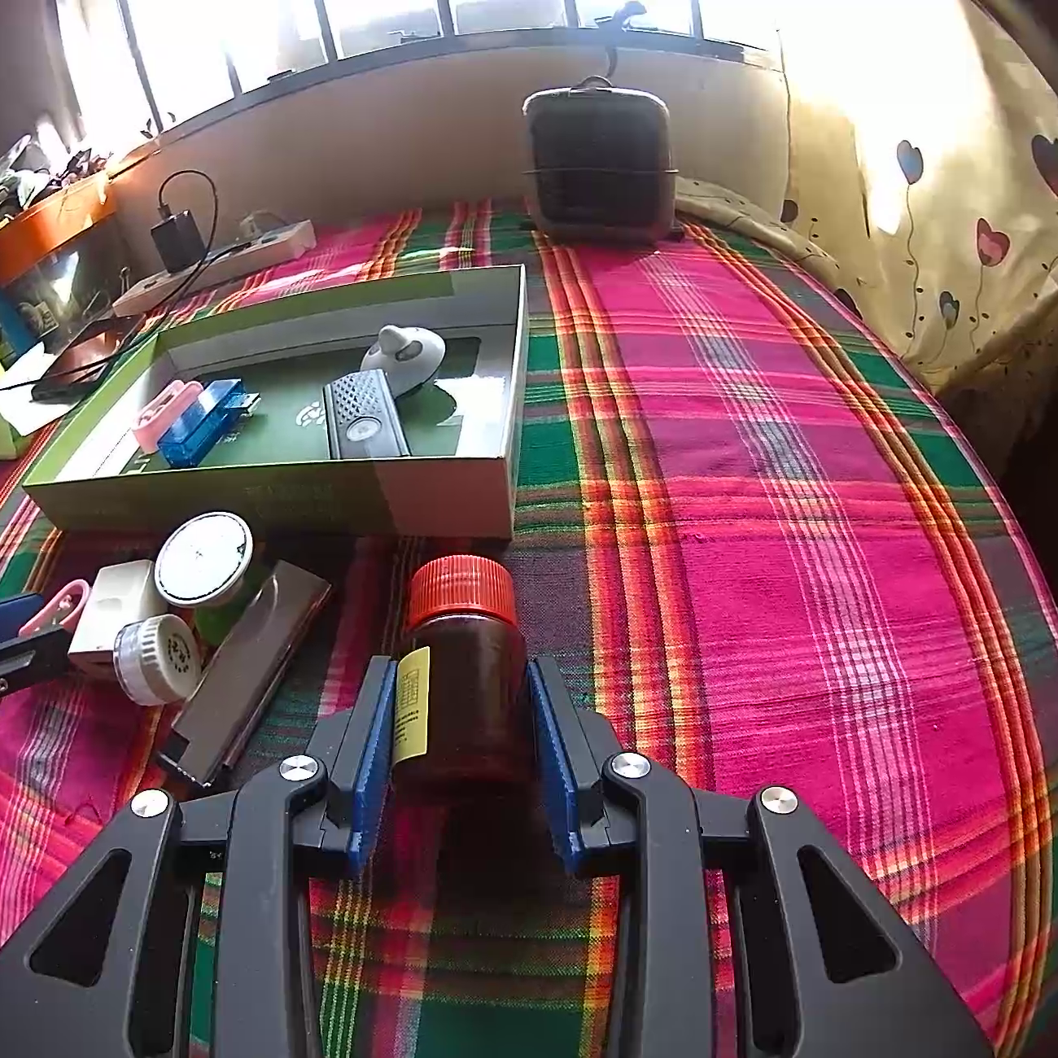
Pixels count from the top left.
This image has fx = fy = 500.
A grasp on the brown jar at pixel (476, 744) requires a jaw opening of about 2.8cm.
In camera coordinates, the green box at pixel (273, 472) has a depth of 14.9cm.
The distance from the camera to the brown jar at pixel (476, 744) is 9.3cm.
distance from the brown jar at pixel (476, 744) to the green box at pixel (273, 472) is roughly 10.4cm
